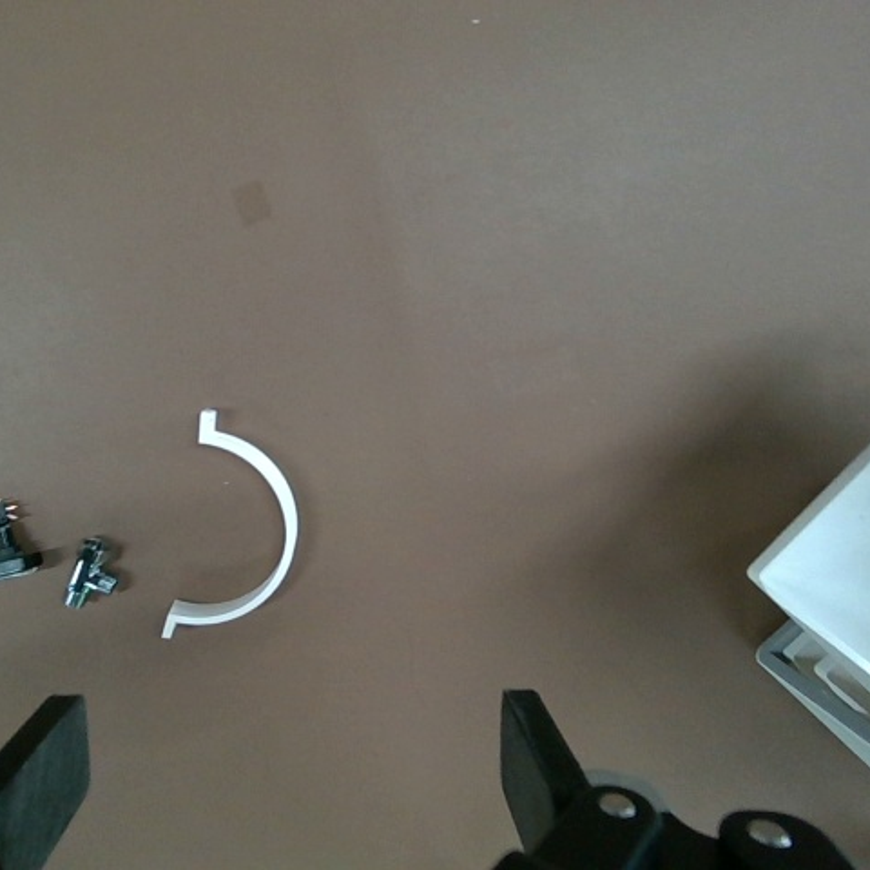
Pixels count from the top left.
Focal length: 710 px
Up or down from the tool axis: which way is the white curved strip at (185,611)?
down

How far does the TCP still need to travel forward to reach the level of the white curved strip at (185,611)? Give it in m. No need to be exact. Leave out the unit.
0.41

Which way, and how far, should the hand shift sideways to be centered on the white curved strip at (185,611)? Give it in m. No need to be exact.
left 0.12

